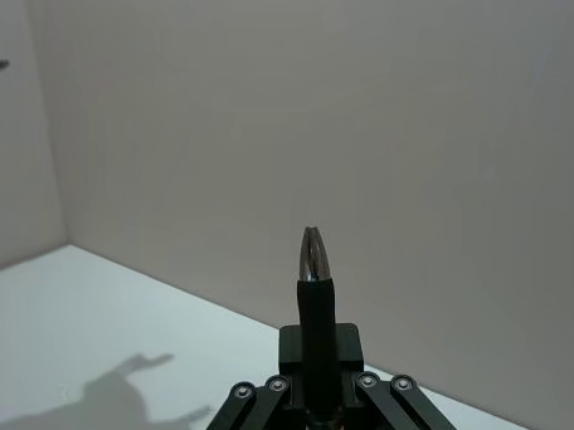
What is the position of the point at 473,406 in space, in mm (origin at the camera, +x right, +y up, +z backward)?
(184, -189, -489)

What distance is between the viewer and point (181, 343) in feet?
1.995

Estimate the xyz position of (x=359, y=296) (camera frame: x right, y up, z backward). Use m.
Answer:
(0.078, -0.087, -0.535)

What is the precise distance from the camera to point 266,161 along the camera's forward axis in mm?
556

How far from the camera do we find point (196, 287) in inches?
27.97

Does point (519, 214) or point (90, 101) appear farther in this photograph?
point (90, 101)

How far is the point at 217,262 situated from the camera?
66.5 centimetres

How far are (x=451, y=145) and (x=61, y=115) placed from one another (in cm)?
63.7

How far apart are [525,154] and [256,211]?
0.310 metres

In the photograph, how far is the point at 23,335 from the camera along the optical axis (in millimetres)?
658

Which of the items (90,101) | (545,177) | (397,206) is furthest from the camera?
(90,101)

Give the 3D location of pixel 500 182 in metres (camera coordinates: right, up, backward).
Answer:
(0.177, 0.027, -0.403)

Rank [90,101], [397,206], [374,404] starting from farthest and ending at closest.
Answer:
[90,101], [397,206], [374,404]

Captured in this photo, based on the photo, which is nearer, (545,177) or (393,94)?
(545,177)

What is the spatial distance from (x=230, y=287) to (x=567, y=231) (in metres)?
0.415

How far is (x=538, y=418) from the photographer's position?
17.72 inches

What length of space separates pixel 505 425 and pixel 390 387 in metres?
0.401

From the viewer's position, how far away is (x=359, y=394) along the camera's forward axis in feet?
0.454

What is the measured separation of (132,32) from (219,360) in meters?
0.418

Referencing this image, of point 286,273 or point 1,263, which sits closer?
point 286,273

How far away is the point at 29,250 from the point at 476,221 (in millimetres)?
748

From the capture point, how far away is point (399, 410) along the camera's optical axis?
0.127m

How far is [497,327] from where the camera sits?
0.447 metres
